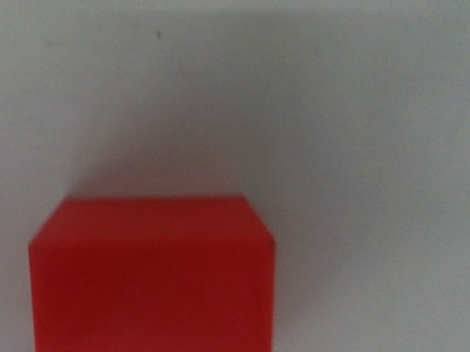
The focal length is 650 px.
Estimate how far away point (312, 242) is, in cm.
18.0
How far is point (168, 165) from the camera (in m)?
0.174
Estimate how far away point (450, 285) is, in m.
0.183
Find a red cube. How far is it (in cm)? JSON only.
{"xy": [154, 331], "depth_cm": 13.9}
